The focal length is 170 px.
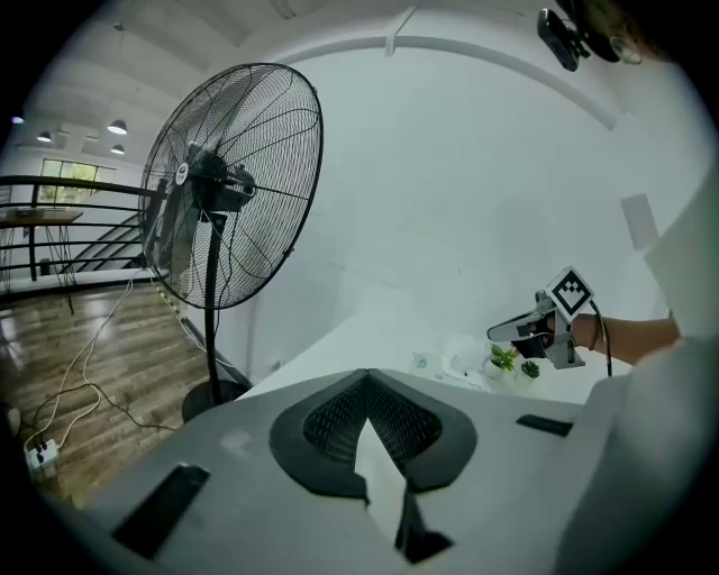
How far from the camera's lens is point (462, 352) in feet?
1.231

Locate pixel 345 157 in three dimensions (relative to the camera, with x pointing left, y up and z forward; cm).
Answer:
(6.0, 47.2, 52.7)

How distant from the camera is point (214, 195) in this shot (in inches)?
13.84

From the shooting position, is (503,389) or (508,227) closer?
(503,389)

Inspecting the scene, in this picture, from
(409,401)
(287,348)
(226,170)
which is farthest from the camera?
(287,348)

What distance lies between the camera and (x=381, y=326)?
1.778 feet

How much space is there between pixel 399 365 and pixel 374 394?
29.3 cm

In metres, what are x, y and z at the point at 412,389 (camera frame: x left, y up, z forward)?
(-0.027, -0.054, 0.080)

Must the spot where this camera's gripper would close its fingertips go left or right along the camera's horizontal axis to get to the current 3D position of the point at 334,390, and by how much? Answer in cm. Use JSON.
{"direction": "left", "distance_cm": 2.3}

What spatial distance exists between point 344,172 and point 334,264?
0.335 m

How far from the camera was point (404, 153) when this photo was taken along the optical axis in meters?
0.470

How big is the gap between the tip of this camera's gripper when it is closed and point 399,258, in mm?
441

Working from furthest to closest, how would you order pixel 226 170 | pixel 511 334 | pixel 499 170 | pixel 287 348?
pixel 287 348
pixel 499 170
pixel 226 170
pixel 511 334

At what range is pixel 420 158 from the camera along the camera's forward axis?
18.10 inches

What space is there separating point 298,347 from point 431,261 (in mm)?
597

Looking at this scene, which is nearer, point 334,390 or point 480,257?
point 334,390

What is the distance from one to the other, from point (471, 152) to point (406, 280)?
48.7 centimetres

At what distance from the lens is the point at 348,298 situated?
1.870 feet

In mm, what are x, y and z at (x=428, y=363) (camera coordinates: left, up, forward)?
(-135, -154, 314)

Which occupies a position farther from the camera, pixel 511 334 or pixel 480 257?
pixel 480 257

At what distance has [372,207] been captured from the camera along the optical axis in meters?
0.520

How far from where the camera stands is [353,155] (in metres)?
0.518

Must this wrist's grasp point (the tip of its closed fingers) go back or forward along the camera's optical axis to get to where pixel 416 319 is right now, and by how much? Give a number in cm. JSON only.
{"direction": "forward", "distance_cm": 40.5}

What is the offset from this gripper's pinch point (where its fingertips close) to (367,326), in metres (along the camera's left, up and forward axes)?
(-0.010, -0.065, 0.397)

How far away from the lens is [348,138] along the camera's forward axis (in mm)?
515

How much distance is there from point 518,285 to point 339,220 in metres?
0.618

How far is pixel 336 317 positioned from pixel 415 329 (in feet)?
0.885
